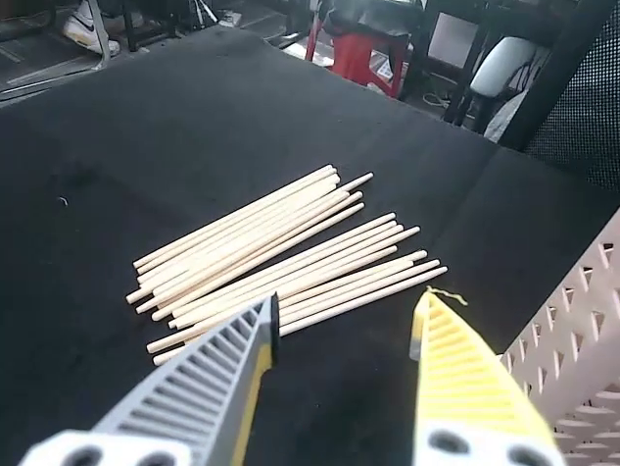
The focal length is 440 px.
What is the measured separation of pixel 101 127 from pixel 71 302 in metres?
0.18

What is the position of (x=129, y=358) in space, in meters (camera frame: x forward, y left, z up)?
(0.264, 0.107, -0.074)

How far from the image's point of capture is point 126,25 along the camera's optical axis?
5.885 feet

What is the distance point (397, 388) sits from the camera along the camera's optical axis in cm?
27.2

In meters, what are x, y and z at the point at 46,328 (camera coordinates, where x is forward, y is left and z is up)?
(0.269, 0.160, -0.058)

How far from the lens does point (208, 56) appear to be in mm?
481

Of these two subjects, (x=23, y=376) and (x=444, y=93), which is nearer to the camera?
(x=23, y=376)

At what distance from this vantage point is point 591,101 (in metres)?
0.52

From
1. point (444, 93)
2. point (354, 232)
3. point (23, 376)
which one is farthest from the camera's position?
point (444, 93)

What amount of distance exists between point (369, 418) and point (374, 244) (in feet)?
0.41

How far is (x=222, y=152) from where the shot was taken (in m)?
0.39

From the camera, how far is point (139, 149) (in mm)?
377

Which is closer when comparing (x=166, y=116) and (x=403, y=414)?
(x=403, y=414)

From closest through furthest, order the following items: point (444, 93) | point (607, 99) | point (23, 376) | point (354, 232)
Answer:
point (23, 376), point (354, 232), point (607, 99), point (444, 93)

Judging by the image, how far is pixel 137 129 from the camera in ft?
1.29

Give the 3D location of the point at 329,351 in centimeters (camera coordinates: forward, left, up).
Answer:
(28.1, -1.2, -7.4)

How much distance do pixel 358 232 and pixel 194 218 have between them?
12.6 centimetres

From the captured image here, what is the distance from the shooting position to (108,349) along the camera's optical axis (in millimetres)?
265

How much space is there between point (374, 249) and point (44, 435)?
23.4cm

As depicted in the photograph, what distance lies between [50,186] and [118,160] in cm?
5.4

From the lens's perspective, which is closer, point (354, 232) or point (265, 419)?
point (265, 419)

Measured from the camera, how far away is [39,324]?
0.885ft

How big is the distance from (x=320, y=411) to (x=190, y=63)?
1.234 feet
